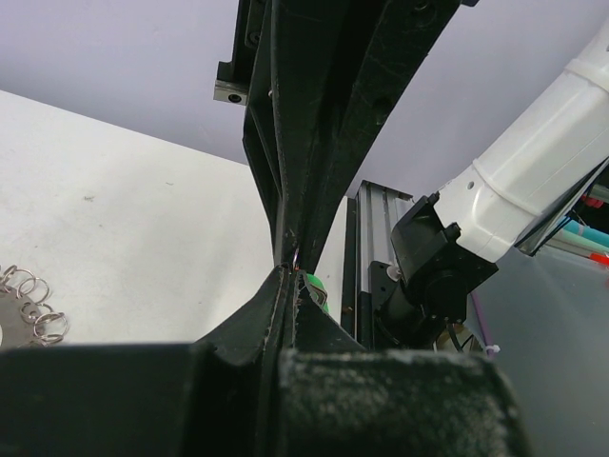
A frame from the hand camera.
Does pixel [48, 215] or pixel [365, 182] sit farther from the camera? pixel [365, 182]
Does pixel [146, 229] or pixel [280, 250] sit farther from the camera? pixel [146, 229]
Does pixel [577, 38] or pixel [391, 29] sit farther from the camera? pixel [577, 38]
